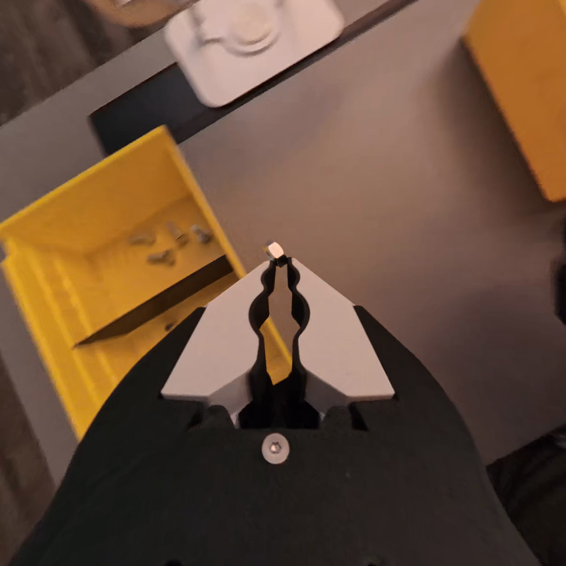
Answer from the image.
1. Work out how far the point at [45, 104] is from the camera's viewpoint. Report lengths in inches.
14.7
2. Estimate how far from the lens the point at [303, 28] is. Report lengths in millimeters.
345
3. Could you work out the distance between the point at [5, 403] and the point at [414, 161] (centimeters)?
187.4
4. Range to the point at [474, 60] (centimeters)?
32.7
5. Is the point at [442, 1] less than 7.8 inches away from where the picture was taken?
nope
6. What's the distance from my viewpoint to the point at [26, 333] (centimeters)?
34.6
